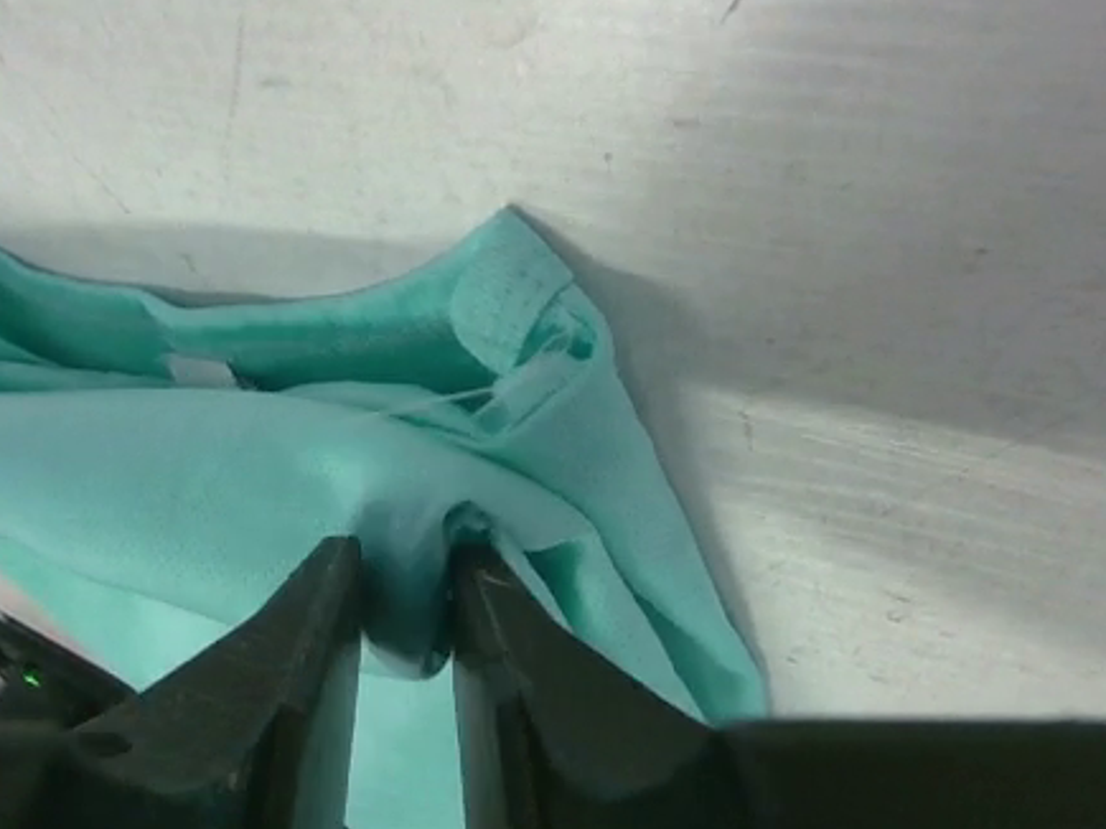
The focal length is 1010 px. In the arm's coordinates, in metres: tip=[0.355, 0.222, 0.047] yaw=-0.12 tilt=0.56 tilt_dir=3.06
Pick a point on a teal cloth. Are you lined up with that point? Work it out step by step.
Teal cloth: at (443, 405)
Where the gripper would land: (404, 560)
Error right in the image ~ -0.008 m (measured parallel to the ground, though from here the point appears right of the landing spot)
Error up in the image ~ 0.005 m
Image right, in the arm's axes = (cos(yaw), sin(yaw)) = (cos(-0.12), sin(-0.12)) = (0.993, -0.120)
Image up, in the arm's axes = (-sin(yaw), cos(yaw)) = (0.120, 0.993)
Move = error right * image right + error up * image up = -0.008 * (0.993, -0.120) + 0.005 * (0.120, 0.993) = (-0.007, 0.006) m
Goal = tip + move = (0.355, 0.222) + (-0.007, 0.006) = (0.348, 0.228) m
Distance to move = sqrt((-0.007)**2 + 0.006**2) = 0.009 m
Lined up (within 0.02 m)? 0.009 < 0.02, so yes
